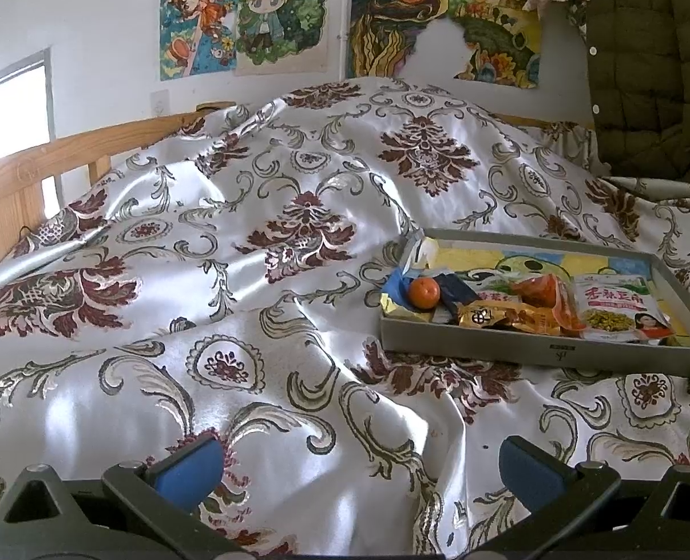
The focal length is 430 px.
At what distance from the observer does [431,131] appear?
27.82 inches

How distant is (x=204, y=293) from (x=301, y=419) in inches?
7.54

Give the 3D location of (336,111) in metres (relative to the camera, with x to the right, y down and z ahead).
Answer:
(-0.019, -0.319, 0.762)

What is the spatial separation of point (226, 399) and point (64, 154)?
52.4cm

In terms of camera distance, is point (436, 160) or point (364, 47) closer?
point (436, 160)

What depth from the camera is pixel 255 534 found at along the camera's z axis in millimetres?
197

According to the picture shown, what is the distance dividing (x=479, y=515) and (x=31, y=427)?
27.5 centimetres

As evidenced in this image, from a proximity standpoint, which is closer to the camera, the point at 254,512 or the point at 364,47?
the point at 254,512

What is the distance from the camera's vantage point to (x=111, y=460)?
0.719 ft

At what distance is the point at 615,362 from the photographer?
1.046 feet

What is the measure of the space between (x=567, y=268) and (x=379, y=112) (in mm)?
439

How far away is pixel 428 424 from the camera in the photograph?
258 millimetres

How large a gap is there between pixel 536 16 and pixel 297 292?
104.3cm

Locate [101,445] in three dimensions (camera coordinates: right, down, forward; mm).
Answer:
(-152, 96, 218)

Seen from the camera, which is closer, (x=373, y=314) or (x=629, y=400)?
(x=629, y=400)

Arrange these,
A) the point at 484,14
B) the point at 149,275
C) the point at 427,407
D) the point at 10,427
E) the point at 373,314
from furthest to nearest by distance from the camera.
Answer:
the point at 484,14 > the point at 373,314 > the point at 149,275 > the point at 427,407 > the point at 10,427

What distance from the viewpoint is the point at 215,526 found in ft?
0.652

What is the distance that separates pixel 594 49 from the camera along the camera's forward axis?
0.719 metres

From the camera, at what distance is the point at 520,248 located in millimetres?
552

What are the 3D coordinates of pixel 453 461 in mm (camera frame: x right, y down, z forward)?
(62, 103, 224)

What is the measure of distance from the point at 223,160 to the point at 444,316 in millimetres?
464

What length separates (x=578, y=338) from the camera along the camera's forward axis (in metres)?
0.325

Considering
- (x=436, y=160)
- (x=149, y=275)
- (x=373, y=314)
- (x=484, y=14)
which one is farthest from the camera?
(x=484, y=14)
